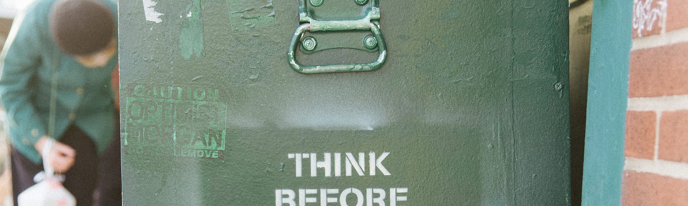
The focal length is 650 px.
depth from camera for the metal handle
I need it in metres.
0.849 metres.

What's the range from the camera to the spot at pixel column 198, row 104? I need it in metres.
0.865 metres.

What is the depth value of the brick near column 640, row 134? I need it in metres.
0.701 metres.

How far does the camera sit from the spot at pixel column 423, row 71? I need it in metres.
0.853 metres.

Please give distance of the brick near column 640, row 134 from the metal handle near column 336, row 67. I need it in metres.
0.369 metres.

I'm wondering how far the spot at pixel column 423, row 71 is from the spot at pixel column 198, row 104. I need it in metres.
0.301 metres.

